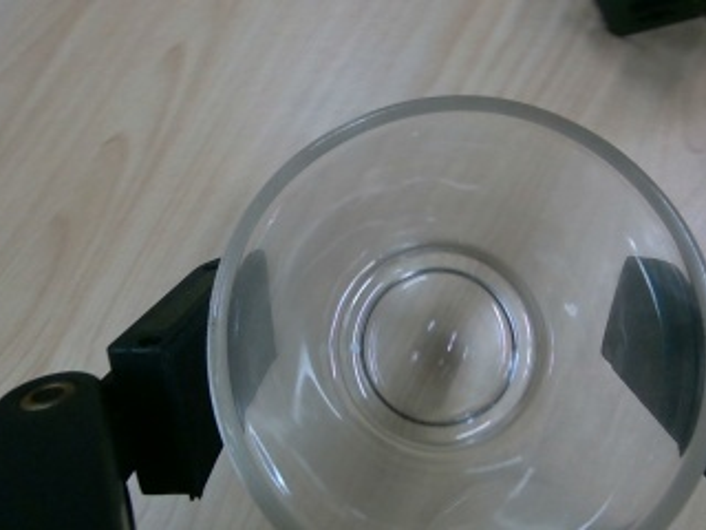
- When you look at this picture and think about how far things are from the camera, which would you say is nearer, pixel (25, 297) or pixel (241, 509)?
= pixel (241, 509)
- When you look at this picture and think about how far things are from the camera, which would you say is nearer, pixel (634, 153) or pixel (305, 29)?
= pixel (634, 153)
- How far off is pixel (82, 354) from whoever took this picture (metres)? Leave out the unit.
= 0.203
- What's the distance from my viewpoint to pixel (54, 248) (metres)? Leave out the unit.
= 0.214
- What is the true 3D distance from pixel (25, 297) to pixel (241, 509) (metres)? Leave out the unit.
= 0.126
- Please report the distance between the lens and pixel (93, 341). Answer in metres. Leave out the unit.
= 0.204
